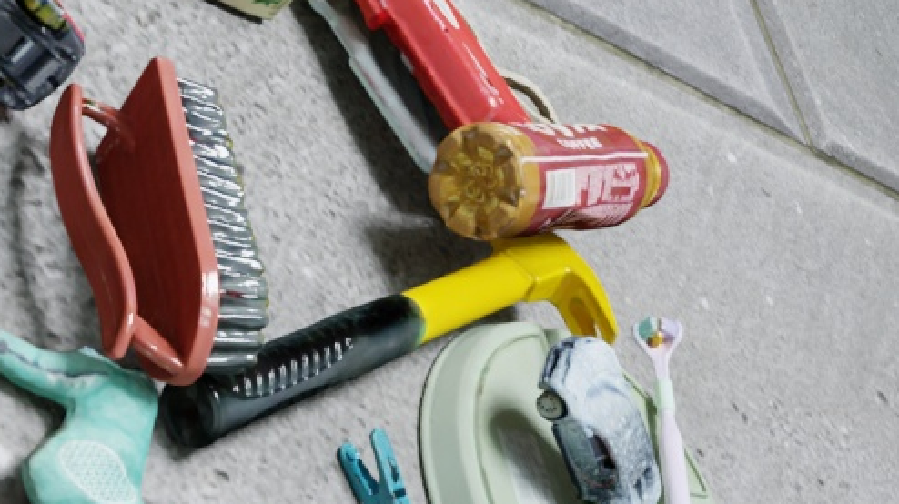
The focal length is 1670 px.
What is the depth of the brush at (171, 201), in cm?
66.7
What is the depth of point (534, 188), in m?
0.84
